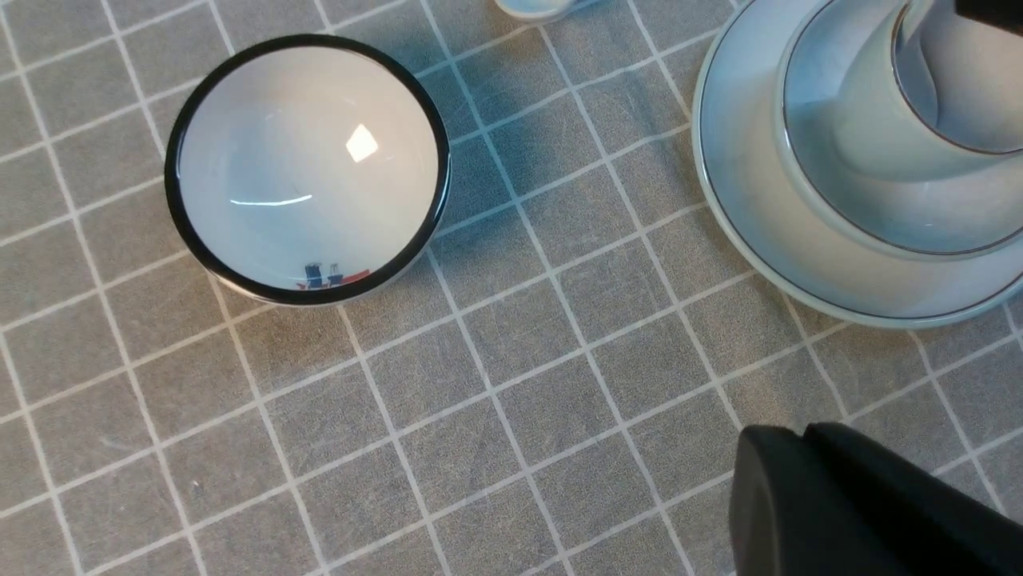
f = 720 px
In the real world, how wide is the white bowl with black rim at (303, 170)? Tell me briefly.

Looks like 112 millimetres.

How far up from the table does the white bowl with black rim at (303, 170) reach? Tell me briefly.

It's 53 millimetres tall.

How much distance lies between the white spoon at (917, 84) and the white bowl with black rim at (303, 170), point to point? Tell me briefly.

That's roughly 255 millimetres.

